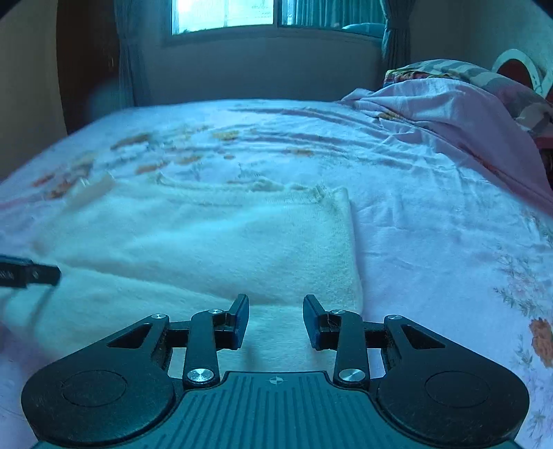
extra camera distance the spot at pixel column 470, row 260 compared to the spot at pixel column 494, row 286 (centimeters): 3.1
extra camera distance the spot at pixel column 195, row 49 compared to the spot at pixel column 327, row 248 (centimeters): 119.3
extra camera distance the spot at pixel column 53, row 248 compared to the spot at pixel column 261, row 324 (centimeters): 4.6
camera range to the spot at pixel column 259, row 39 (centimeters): 137.8
